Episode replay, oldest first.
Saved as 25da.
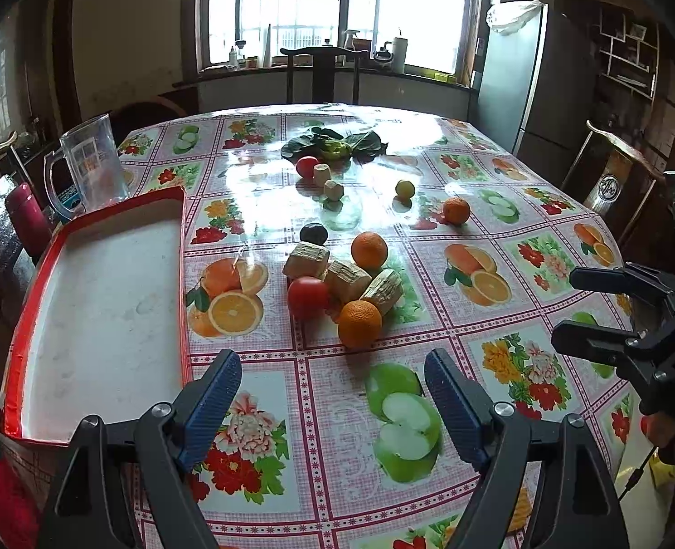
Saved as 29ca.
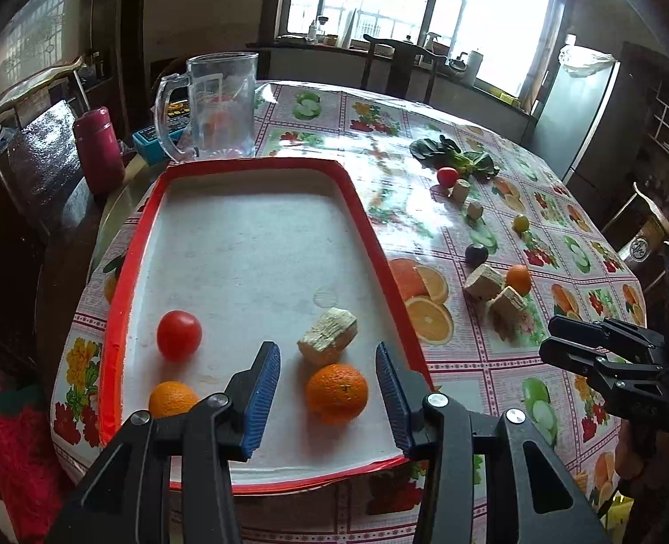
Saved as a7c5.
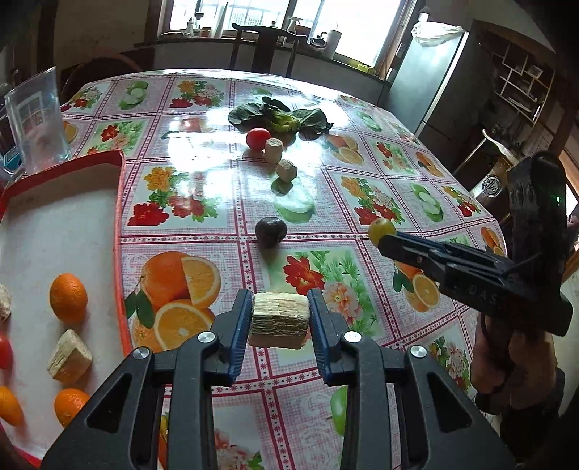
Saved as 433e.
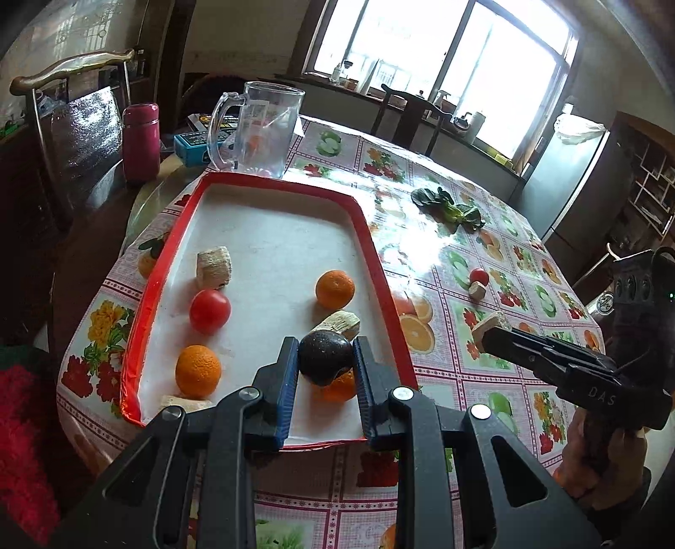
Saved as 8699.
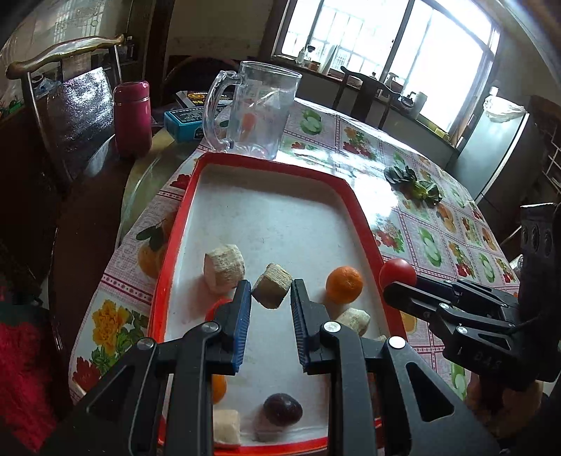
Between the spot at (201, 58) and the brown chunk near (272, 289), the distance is 177.9 centimetres.
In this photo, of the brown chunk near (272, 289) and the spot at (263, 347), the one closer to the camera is the brown chunk near (272, 289).
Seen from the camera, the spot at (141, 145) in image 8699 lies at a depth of 30.9 centimetres.
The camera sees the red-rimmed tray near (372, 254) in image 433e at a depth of 28.4 centimetres.
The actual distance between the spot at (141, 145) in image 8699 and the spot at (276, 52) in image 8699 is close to 152.1 centimetres.
